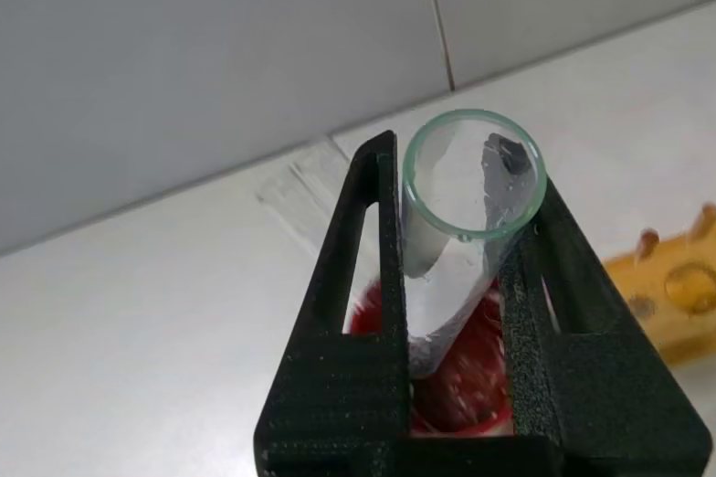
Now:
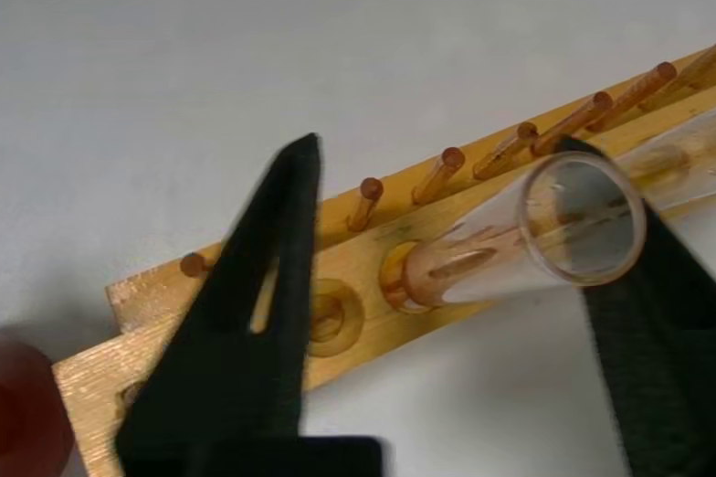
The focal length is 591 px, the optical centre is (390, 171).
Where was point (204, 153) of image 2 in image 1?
[596, 197]
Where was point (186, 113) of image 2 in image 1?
[580, 171]
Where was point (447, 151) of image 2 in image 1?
out of view
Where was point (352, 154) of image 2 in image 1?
[715, 197]
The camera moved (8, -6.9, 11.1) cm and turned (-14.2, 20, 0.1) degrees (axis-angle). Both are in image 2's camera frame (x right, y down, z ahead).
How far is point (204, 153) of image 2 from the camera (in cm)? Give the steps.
Same point in image 1: (596, 197)
Lens distortion: small
Without the rotation = (596, 197) rotated by (14.2, -20, -0.1) degrees = (383, 50)
Parallax in x = 383 − 204 = 179 px
Pixels from centre = 383 − 390 = -7 px
Depth = (focal length × move right − pixels from centre × move ahead) ÷ parallax = (591 × 8 − (-7) × 11.1) ÷ 179 = (4728 − (-77.7)) ÷ 179 = 4805.7 ÷ 179 = 26.8 cm
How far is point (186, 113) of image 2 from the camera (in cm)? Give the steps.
Same point in image 1: (580, 171)
Lens distortion: small
Without the rotation = (580, 171) rotated by (14.2, -20, -0.1) degrees = (369, 23)
Parallax in x = 369 − 186 = 183 px
Pixels from centre = 369 − 390 = -21 px
Depth = (focal length × move right − pixels from centre × move ahead) ÷ parallax = (591 × 8 − (-21) × 11.1) ÷ 183 = (4728 − (-233.1)) ÷ 183 = 4961.1 ÷ 183 = 27.1 cm
